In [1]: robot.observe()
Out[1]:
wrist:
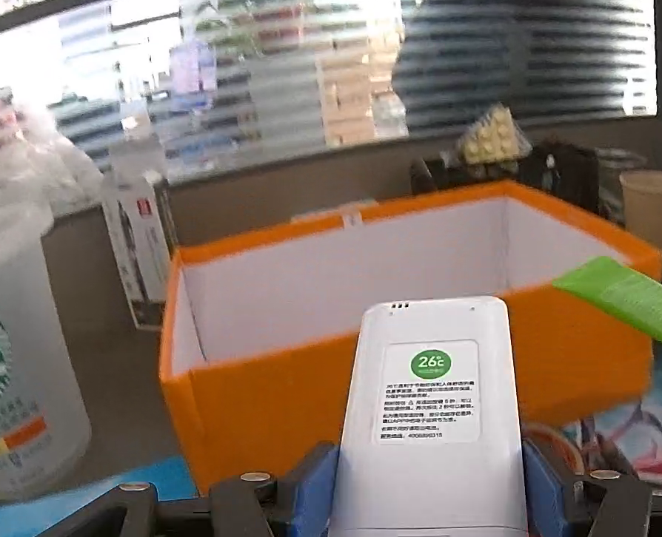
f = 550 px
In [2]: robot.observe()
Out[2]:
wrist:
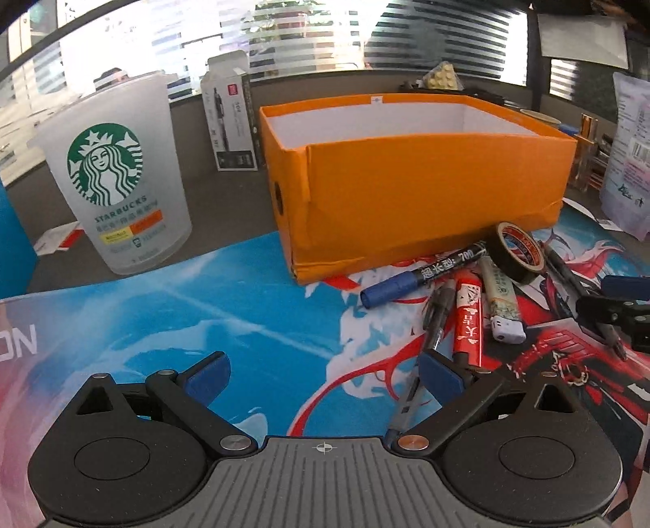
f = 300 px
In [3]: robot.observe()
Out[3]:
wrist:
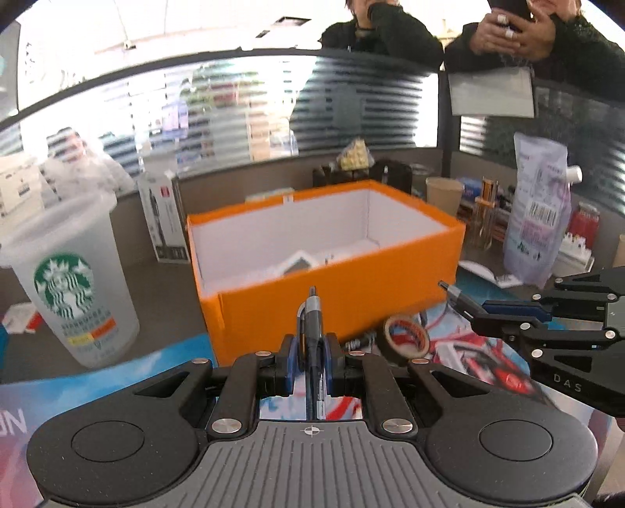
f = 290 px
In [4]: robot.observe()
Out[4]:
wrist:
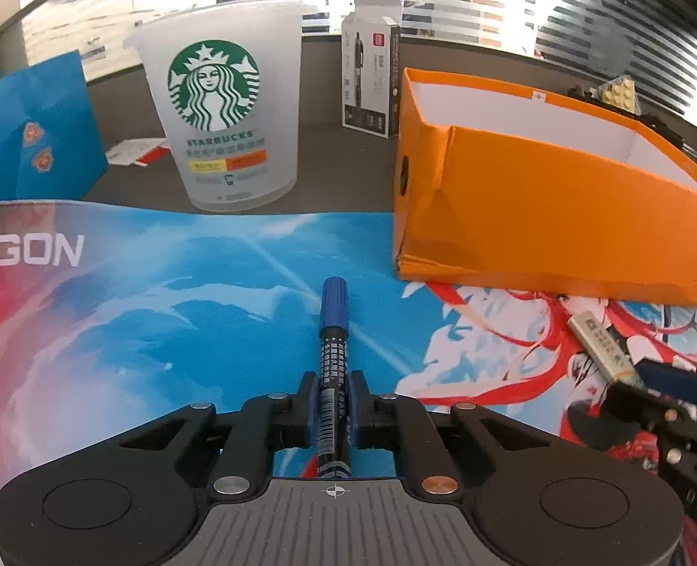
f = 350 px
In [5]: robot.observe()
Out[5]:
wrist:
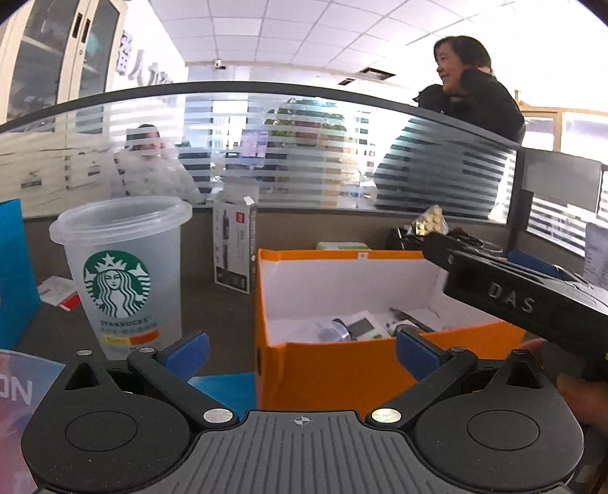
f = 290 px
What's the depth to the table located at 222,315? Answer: Its depth is about 15.6 inches.
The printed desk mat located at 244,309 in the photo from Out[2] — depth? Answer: 8.3 inches, roughly.
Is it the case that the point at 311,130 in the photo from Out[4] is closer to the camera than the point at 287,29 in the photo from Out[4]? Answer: No
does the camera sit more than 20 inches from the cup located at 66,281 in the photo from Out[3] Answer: No
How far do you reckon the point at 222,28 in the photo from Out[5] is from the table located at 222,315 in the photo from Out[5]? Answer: Looks like 144.6 inches.
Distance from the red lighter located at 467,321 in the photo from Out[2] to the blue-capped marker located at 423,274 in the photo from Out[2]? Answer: Somewhere around 1.9 inches.
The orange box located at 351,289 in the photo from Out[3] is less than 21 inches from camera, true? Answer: Yes
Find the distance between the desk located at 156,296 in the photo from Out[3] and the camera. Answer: The camera is 15.1 inches from the desk located at 156,296 in the photo from Out[3].
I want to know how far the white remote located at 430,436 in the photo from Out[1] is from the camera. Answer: I'd estimate 5.6 inches.
